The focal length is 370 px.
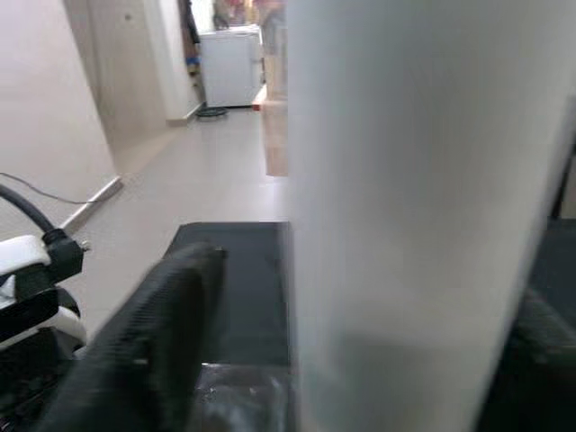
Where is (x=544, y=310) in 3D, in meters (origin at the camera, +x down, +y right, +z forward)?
(0.017, 0.045, 0.063)

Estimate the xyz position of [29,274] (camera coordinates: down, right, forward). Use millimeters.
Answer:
(27, -110, 156)

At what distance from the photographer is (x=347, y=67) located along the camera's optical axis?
40 mm

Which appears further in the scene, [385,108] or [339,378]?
[339,378]

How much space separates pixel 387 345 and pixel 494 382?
23mm

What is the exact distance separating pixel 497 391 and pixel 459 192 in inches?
1.63

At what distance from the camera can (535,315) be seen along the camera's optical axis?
6.1 centimetres

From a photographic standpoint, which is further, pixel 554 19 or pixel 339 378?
pixel 339 378

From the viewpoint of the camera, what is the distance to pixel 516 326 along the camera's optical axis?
0.06m

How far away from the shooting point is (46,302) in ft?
0.53

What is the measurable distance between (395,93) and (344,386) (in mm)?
47

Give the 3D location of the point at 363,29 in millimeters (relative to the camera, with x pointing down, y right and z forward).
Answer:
(-19, 8, 38)

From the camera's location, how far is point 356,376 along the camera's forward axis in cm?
5.9

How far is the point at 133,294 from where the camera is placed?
0.230 ft

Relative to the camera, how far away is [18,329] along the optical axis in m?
0.17

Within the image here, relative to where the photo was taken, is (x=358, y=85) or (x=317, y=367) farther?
(x=317, y=367)

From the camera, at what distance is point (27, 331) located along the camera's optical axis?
171 millimetres

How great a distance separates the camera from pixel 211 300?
85 mm
